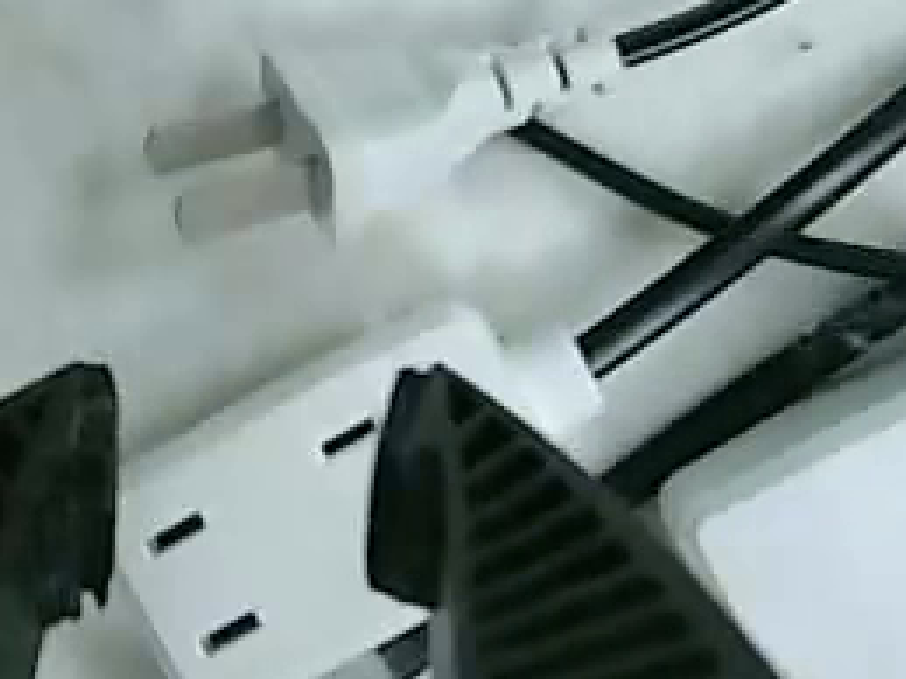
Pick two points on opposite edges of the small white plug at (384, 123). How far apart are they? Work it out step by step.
Actual size ≈ 2.0 cm
Edge pixels: (381, 50), (389, 207)
Size in the image = √((389 − 381)² + (207 − 50)²) = 157 px
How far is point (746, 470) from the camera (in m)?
0.17
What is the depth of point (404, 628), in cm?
17.2
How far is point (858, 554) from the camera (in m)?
0.16
